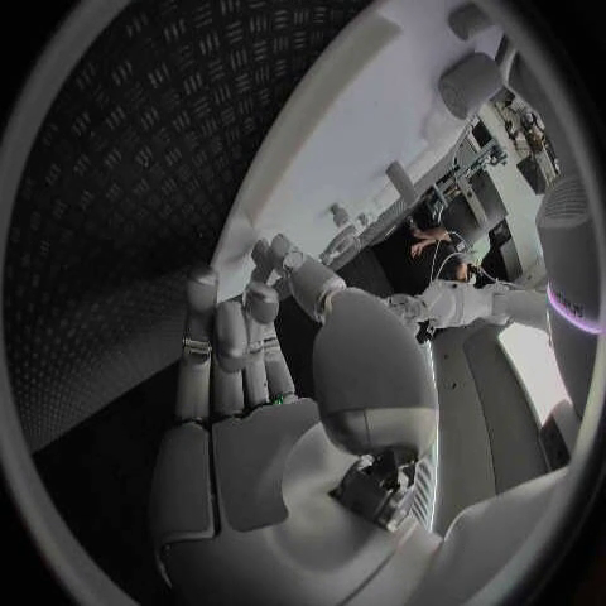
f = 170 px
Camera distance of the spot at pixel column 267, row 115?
56 mm
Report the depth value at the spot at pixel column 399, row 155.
126 mm
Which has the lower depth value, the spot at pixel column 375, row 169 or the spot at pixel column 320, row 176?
The spot at pixel column 320, row 176
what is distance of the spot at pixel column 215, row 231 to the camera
93 mm
